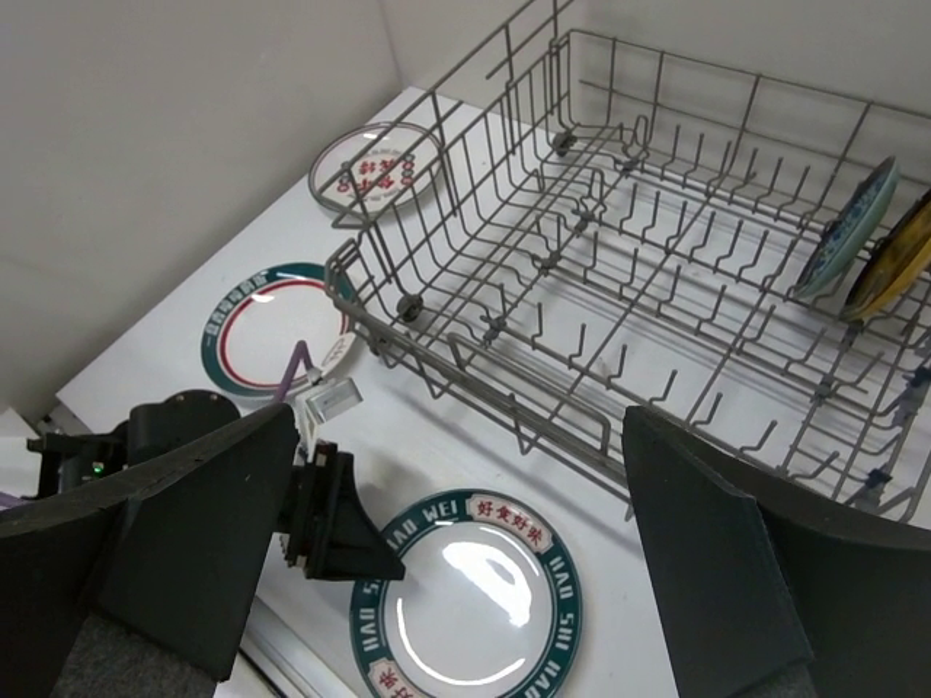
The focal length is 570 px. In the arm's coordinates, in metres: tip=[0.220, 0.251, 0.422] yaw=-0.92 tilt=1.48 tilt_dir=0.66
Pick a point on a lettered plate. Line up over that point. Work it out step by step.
Lettered plate: at (483, 617)
Where the gripper would land: (550, 639)
Error right in the picture ≈ -0.057 m
Error up in the picture ≈ 0.019 m
Picture right, in the arm's axes = (cos(yaw), sin(yaw)) = (cos(-0.92), sin(-0.92)) = (0.606, -0.796)
Picture up, in the arm's axes = (-sin(yaw), cos(yaw)) = (0.796, 0.606)
Move = error right × picture right + error up × picture up = -0.057 × (0.606, -0.796) + 0.019 × (0.796, 0.606) = (-0.019, 0.057) m
New position = tip + move = (0.220, 0.251) + (-0.019, 0.057) = (0.201, 0.308) m
Distance to move = √((-0.019)² + 0.057²) = 0.060 m
Already lined up (within 0.02 m)? 0.060 ≥ 0.02, so no
